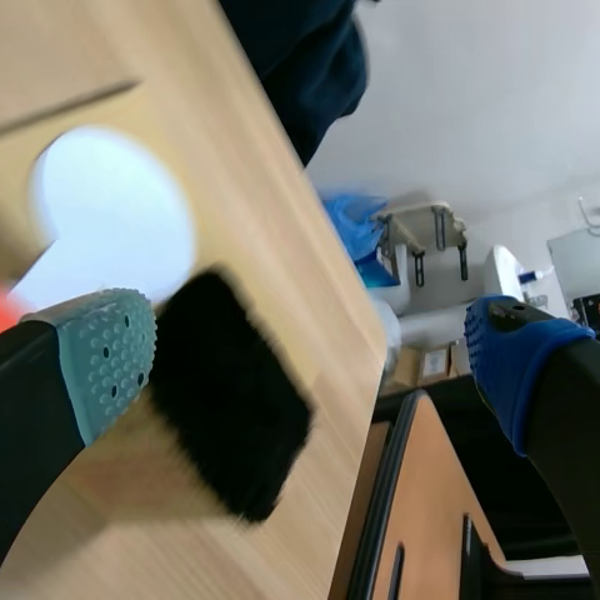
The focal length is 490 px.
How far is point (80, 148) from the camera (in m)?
0.180
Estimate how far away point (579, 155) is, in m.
2.122
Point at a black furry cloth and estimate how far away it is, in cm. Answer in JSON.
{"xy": [223, 388], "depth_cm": 20.3}
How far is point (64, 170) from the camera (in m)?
0.172
